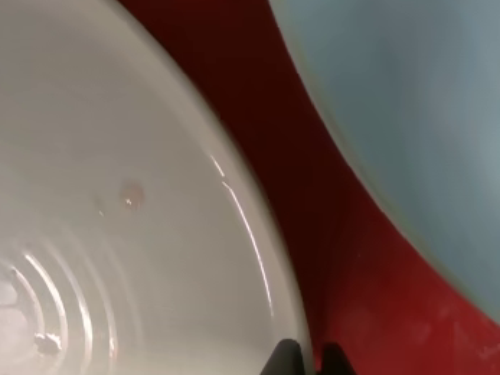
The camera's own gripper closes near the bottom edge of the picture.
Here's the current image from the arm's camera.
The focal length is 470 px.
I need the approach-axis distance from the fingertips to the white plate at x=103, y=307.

1.9 cm from the fingertips.

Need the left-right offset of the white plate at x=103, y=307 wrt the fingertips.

5.0 cm to the left.

